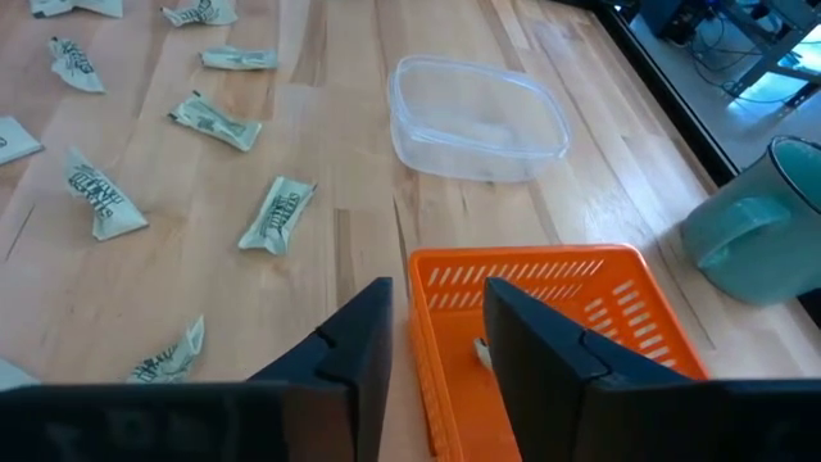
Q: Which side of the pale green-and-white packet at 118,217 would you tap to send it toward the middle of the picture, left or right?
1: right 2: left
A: 2: left
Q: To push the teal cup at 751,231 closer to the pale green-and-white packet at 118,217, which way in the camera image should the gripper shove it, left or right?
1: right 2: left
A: 2: left
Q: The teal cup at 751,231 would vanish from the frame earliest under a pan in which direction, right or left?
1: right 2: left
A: 2: left
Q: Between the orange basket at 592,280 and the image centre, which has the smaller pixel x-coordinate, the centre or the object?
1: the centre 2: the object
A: 1: the centre
